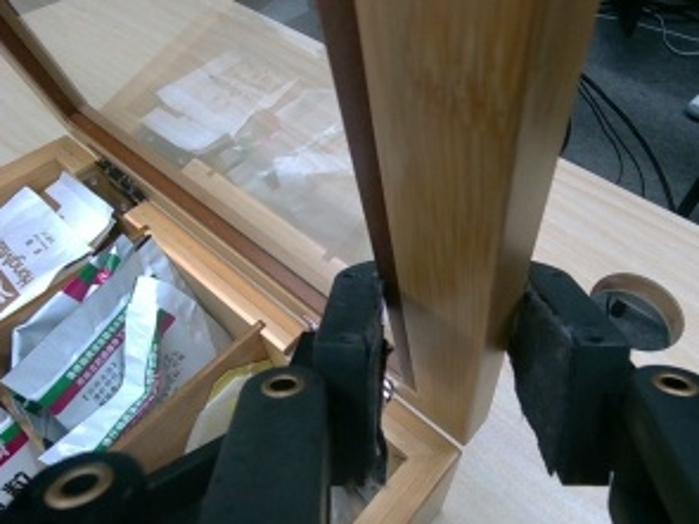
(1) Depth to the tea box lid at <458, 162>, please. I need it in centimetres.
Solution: It's 5.8 centimetres away.
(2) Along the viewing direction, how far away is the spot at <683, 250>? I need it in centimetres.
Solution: Approximately 28.7 centimetres.
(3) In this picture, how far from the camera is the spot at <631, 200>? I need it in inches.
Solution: 12.4 inches from the camera.
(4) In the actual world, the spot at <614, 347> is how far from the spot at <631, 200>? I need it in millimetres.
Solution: 293 millimetres or so.
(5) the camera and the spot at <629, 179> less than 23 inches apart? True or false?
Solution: false
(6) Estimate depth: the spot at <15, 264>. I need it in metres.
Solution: Its depth is about 0.219 metres.
